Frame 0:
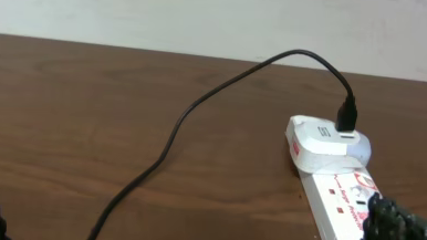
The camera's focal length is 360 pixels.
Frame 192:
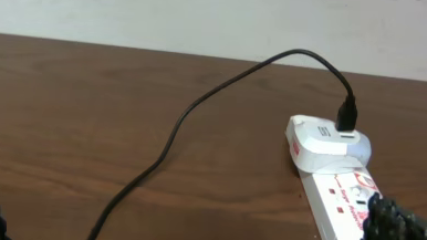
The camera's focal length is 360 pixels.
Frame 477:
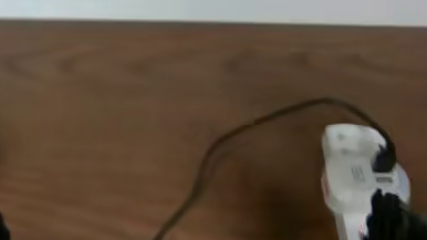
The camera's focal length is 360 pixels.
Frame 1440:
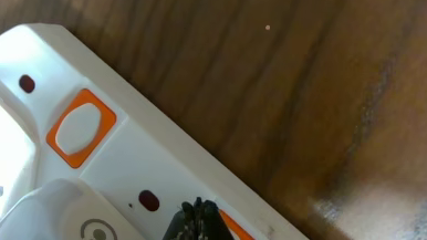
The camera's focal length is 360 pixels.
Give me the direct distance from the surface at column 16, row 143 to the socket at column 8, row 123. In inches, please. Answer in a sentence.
I get 0.3in.
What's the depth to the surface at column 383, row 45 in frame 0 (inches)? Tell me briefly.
About 24.3in from the camera.
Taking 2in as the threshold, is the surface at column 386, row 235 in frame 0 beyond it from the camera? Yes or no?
yes
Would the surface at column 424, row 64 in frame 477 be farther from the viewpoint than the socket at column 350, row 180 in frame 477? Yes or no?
yes
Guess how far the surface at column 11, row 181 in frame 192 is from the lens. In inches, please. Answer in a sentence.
The surface at column 11, row 181 in frame 192 sits about 12.4in away.
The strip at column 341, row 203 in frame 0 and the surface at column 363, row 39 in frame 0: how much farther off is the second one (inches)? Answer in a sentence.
It's 11.4in farther away.
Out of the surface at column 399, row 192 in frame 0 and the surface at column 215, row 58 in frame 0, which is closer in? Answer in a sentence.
The surface at column 399, row 192 in frame 0 is in front.
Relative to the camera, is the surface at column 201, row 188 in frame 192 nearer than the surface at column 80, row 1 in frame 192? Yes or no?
yes
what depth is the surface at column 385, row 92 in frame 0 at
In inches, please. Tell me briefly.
Maybe 23.2in.
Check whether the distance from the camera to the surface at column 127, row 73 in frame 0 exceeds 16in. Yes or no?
yes
